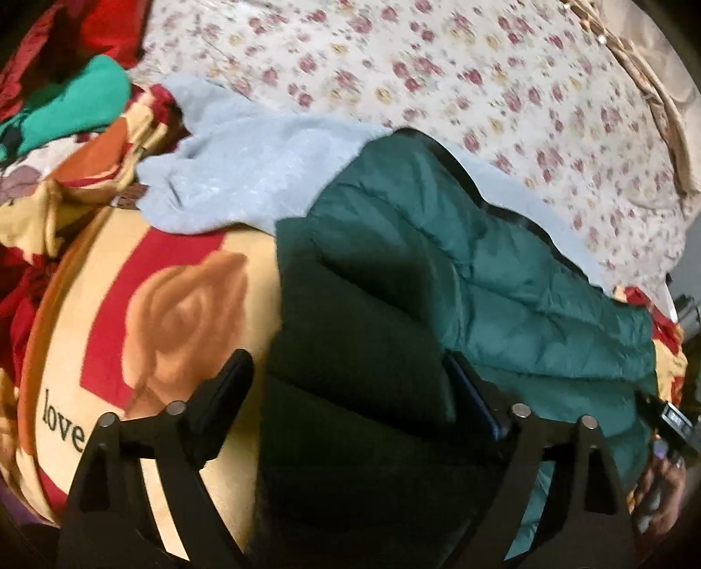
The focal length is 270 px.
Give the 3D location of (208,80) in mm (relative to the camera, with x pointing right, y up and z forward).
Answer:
(-178, 265, 237)

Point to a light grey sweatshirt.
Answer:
(246, 175)

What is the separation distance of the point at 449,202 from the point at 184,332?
17.4cm

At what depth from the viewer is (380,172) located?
0.109 metres

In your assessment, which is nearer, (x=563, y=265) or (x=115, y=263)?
(x=563, y=265)

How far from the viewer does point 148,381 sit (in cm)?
13.0

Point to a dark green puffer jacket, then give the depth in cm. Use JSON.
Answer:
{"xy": [504, 280], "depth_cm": 11.8}

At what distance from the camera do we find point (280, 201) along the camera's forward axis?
0.671 feet

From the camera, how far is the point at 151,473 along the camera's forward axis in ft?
0.326

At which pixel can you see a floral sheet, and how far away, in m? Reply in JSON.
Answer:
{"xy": [482, 88], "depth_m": 0.280}

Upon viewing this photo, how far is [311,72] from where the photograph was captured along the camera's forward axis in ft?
0.948

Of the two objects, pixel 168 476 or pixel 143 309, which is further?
pixel 143 309

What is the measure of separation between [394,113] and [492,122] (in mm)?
151

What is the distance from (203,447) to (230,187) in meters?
0.230

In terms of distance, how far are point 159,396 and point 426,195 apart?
0.187 metres

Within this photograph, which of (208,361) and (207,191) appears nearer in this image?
(208,361)

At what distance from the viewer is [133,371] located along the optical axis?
13.0 centimetres

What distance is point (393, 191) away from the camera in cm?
11.0

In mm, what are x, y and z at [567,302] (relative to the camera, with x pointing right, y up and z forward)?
(139, -10, 129)

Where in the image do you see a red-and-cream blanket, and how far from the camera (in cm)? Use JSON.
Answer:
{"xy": [167, 315], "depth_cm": 15.8}

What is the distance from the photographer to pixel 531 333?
0.114 meters
